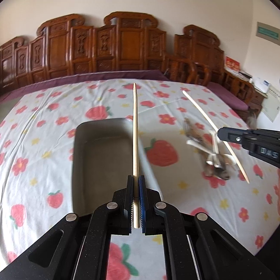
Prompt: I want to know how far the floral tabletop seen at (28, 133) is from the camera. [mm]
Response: 296 mm

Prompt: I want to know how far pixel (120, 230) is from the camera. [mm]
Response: 59 mm

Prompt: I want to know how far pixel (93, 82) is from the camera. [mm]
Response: 582 mm

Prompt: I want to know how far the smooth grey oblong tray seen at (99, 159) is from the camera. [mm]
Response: 265 mm

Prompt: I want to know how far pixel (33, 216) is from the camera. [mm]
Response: 151 mm

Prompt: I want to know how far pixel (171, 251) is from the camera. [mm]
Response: 39 mm

